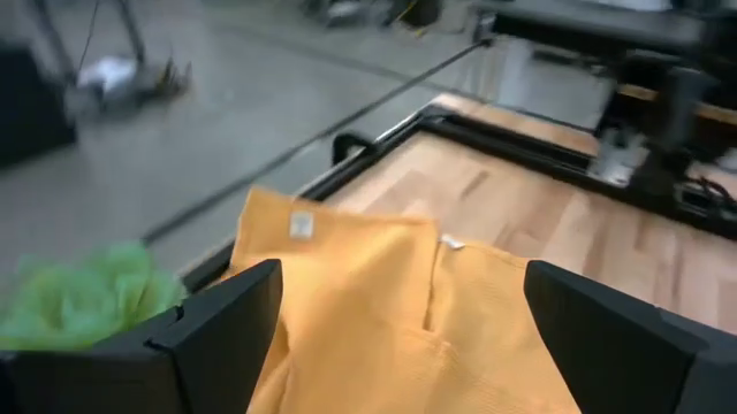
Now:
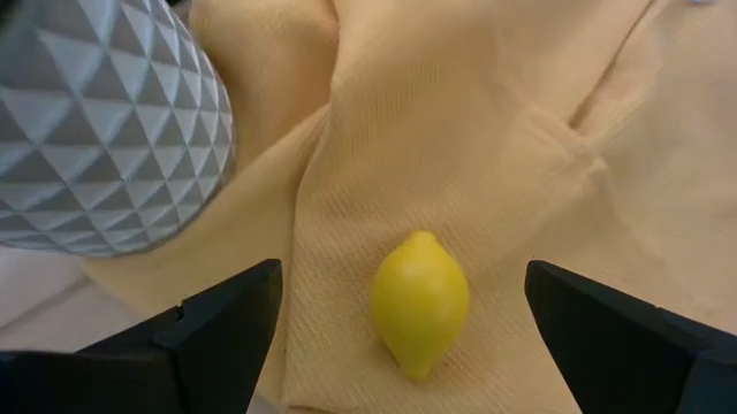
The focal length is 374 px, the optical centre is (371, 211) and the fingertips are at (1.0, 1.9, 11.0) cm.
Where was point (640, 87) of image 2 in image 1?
[449, 297]
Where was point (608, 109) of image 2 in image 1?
[439, 314]
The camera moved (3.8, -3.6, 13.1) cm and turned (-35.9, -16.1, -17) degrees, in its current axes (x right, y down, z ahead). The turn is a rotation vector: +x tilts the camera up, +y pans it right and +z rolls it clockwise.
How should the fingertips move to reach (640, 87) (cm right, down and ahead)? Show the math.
In image 1: (449, 297)
Lens distortion: too large to triangulate
Depth by eye ≈ 20.7 cm
Right of the camera ≈ 15.1 cm
Down from the camera ≈ -6.9 cm
Offset = (right, down, depth) − fingertips = (15.1, -6.9, 20.7) − (1.0, 1.9, 11.0) = (14.1, -8.8, 9.7) cm
Between the fingers? no
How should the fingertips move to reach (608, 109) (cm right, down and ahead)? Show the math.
In image 1: (439, 314)
Lens distortion: too large to triangulate
Depth by eye ≈ 20.3 cm
Right of the camera ≈ 13.0 cm
Down from the camera ≈ -5.6 cm
Offset = (right, down, depth) − fingertips = (13.0, -5.6, 20.3) − (1.0, 1.9, 11.0) = (12.0, -7.5, 9.3) cm
Between the fingers? no
